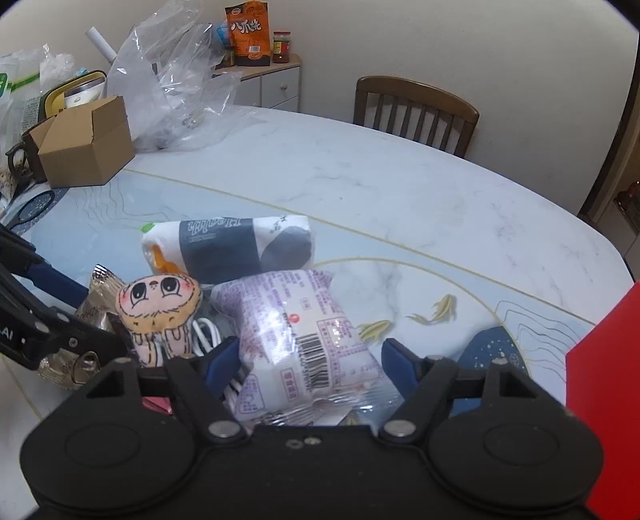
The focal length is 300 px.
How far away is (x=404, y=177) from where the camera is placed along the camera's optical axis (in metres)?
0.38

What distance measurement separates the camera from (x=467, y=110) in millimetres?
812

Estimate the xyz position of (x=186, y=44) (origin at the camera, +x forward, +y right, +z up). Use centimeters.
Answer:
(40.6, -24.6, 44.2)

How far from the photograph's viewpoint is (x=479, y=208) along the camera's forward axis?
0.35 metres

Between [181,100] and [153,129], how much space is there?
0.362 feet

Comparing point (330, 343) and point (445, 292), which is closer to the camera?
point (330, 343)

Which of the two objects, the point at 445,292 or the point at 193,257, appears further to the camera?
the point at 445,292

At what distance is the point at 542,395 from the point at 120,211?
386 mm

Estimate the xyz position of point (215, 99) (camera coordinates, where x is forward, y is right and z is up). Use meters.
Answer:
(0.488, -0.193, 0.341)

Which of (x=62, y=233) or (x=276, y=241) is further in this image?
(x=62, y=233)

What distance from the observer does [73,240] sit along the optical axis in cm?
25.4

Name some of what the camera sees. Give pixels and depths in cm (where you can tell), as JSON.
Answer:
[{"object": "cardboard box", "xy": [84, 144], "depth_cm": 28.0}, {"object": "wooden chair", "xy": [420, 97], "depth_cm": 87.6}, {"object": "purple snack bag", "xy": [300, 336], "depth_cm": 13.4}, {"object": "white cable", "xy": [208, 332]}]

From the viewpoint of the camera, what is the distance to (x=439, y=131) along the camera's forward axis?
95.2 cm

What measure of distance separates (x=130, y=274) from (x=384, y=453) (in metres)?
0.26

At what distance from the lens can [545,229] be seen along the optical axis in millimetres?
340

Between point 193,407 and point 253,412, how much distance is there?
0.218 ft

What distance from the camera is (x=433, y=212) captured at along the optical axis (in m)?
0.33

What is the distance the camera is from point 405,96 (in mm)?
893
